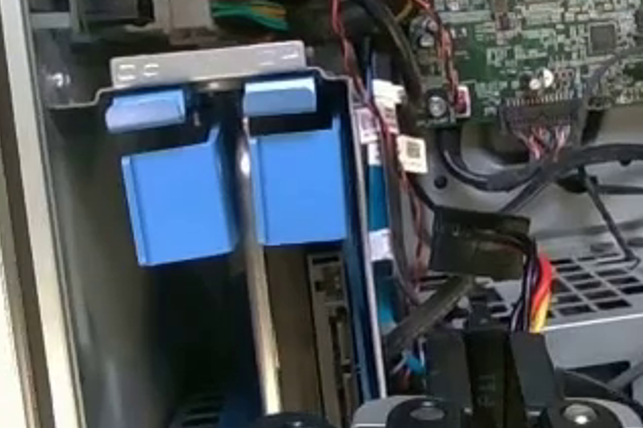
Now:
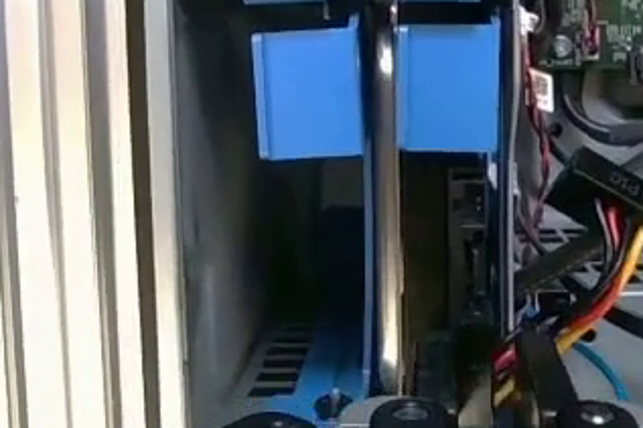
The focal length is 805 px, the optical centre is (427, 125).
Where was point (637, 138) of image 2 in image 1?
[512, 184]
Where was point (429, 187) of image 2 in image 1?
[292, 273]
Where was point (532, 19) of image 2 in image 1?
[399, 92]
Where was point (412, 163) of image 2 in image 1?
[275, 254]
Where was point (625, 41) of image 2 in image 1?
[494, 96]
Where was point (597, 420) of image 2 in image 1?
on the gripper
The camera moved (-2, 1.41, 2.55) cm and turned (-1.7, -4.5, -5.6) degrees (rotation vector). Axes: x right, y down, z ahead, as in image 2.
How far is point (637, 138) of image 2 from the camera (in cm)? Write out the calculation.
In image 1: (512, 184)
Lens distortion: small
With the camera's turn undone = (512, 184) rotated by (1.7, 4.5, 5.6) degrees = (571, 172)
Shift in x = 571 - 637 = -66 px
Pixels from centre = 571 - 427 = 144 px
Depth = (focal length × move right - pixels from centre × move ahead) / shift = (805 × (-2) - 144 × 2.55) / (-66) = (-1610 - 367.2) / (-66) = -1977.2 / (-66) = 30.0 cm
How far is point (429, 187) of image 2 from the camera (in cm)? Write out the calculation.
In image 1: (292, 273)
Lens distortion: small
With the camera's turn undone = (292, 273) rotated by (1.7, 4.5, 5.6) degrees = (344, 236)
Shift in x = 344 - 429 = -85 px
Pixels from centre = 344 - 427 = -83 px
Depth = (focal length × move right - pixels from centre × move ahead) / shift = (805 × (-2) - (-83) × 2.55) / (-85) = (-1610 - (-211.65)) / (-85) = -1398.35 / (-85) = 16.5 cm
